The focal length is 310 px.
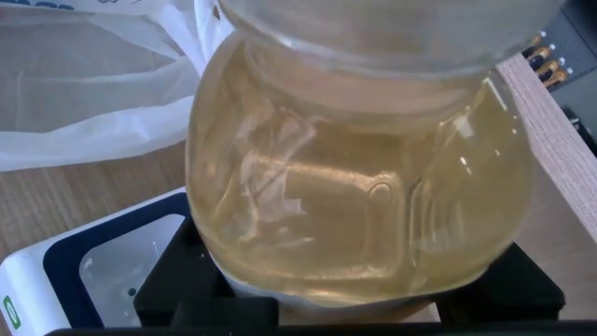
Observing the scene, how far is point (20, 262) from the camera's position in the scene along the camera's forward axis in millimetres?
143

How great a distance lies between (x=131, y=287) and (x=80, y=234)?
0.039 metres

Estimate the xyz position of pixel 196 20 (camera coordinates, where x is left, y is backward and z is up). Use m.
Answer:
(0.099, -0.300, 0.144)

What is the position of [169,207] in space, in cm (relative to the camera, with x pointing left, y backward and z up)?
(8.0, -19.1, -2.6)

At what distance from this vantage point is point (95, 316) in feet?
0.491

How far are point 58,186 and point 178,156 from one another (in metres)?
0.096

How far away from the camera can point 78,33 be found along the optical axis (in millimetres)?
273

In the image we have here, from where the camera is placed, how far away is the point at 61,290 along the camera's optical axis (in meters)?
0.147

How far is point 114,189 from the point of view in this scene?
234 mm

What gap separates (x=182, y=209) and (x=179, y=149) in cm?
11.1

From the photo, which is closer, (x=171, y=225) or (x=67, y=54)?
(x=171, y=225)

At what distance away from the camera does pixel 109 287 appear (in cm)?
15.7

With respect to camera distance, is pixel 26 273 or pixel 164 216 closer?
pixel 26 273

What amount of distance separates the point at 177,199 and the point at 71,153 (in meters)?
0.063

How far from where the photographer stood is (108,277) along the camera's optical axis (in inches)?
6.24

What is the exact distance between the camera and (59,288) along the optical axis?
14.6cm
